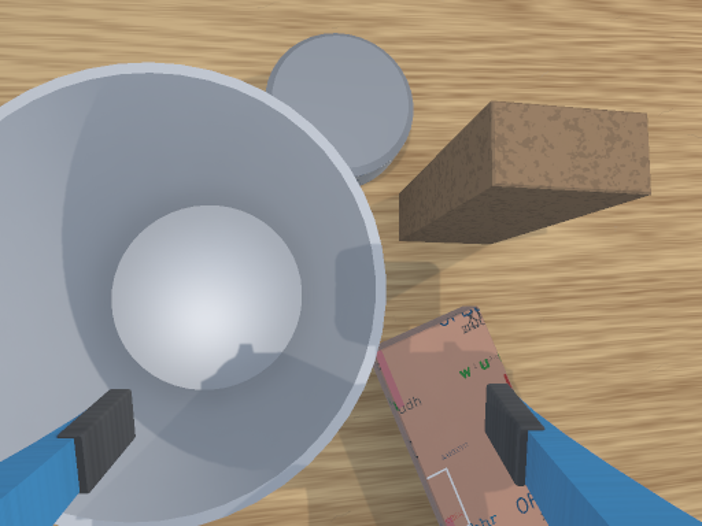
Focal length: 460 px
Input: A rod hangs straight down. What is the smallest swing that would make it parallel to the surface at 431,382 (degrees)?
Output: 90
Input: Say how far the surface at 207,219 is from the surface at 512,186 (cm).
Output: 17.8
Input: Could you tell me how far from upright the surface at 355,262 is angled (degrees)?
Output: 11
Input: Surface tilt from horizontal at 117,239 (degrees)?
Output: 78
